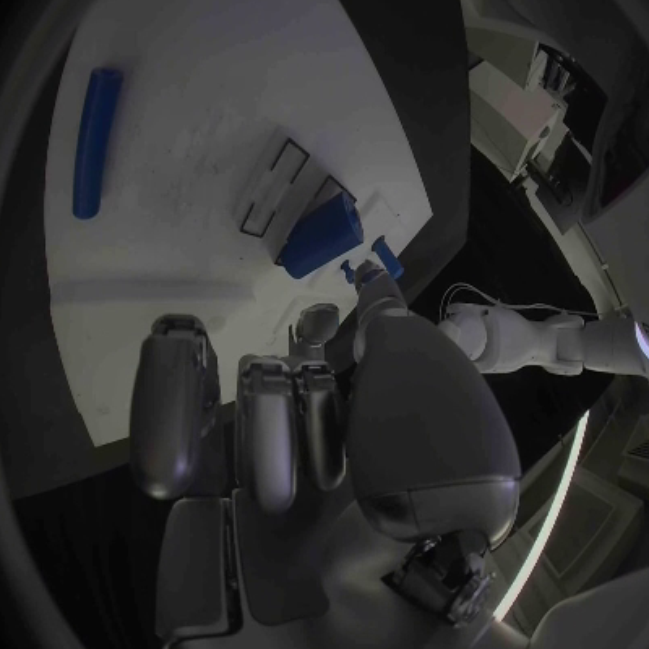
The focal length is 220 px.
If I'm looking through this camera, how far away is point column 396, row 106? 134 millimeters
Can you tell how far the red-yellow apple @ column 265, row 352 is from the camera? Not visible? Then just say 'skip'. skip
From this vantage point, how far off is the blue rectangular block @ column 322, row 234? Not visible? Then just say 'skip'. 143 millimeters
